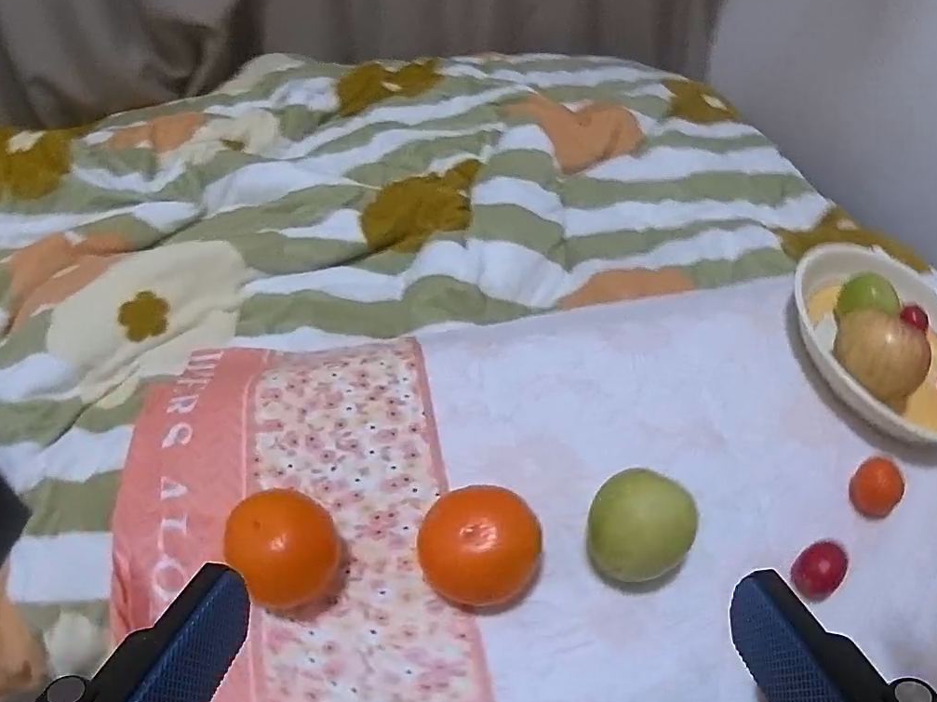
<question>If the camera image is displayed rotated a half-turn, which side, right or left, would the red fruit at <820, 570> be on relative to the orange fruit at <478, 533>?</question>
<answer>Left.</answer>
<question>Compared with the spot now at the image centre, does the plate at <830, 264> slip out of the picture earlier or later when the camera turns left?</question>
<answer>Earlier.</answer>
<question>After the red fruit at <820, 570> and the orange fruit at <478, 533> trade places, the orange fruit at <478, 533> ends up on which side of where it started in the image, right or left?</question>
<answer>Right.</answer>
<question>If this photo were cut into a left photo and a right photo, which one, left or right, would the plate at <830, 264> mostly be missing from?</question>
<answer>Left.</answer>
